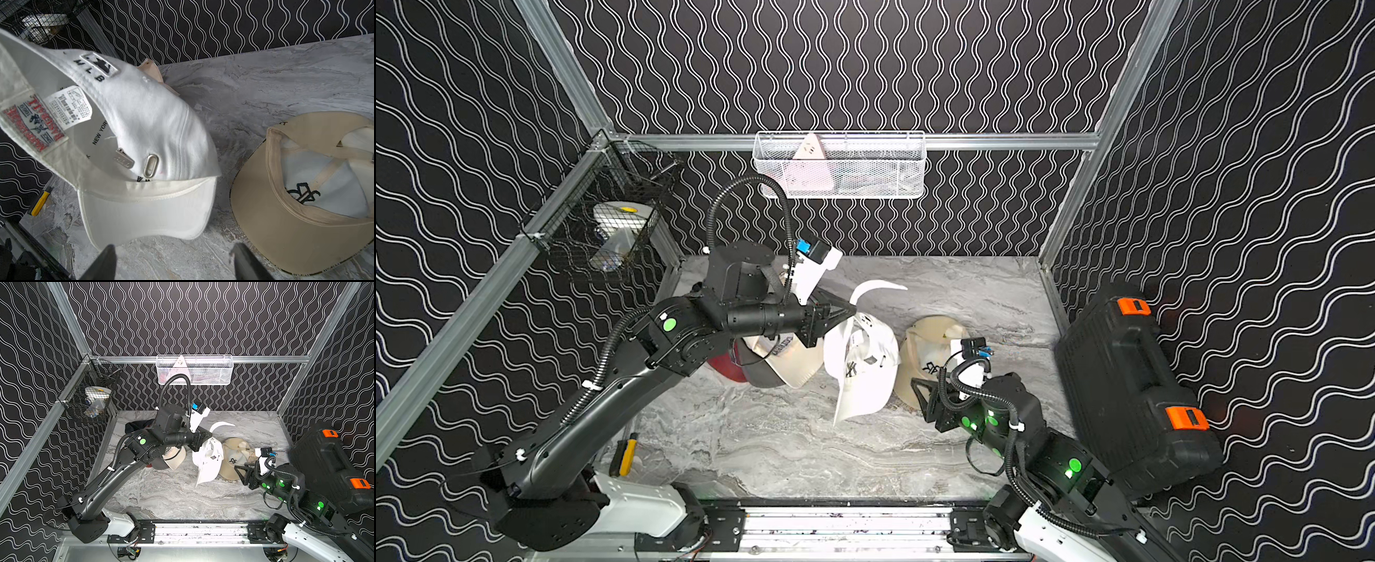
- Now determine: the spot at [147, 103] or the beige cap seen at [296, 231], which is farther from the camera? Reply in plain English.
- the beige cap seen at [296, 231]
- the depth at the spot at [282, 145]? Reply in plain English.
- About 0.395 metres.
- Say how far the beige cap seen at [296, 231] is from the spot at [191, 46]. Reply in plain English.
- Somewhere around 0.636 metres.
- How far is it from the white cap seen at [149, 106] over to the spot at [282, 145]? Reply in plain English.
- It's about 0.312 metres.
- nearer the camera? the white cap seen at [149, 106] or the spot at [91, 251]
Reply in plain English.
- The white cap seen at [149, 106], I think.
